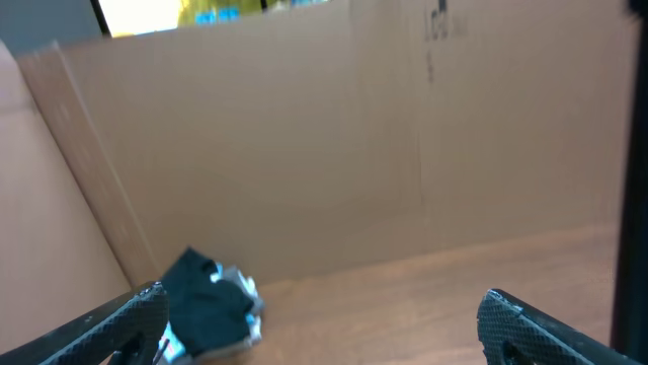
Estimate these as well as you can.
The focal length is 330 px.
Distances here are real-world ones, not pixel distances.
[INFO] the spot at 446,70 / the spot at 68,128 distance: 99 cm
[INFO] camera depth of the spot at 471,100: 88 cm
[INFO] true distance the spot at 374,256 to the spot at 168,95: 73 cm
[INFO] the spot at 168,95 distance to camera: 83 cm
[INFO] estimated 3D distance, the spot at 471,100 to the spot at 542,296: 51 cm
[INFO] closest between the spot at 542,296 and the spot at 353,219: The spot at 542,296
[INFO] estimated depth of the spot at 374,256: 101 cm
